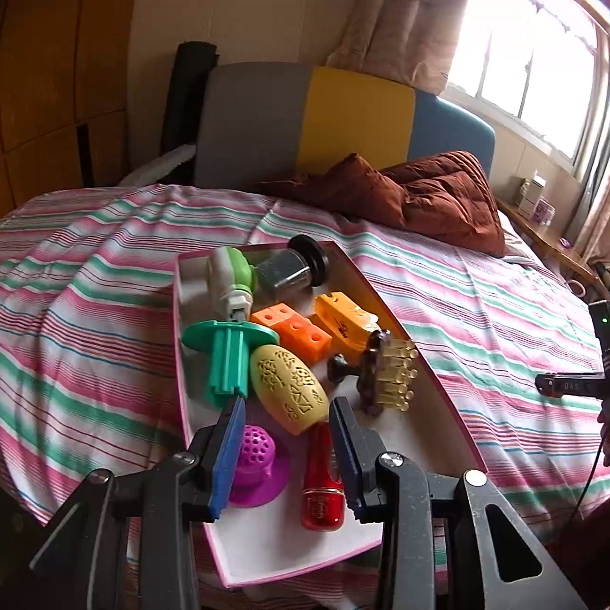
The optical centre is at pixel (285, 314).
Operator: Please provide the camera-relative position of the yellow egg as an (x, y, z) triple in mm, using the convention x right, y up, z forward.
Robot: (3, -40, 185)
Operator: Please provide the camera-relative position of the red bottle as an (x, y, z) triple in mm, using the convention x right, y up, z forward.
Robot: (21, -90, 144)
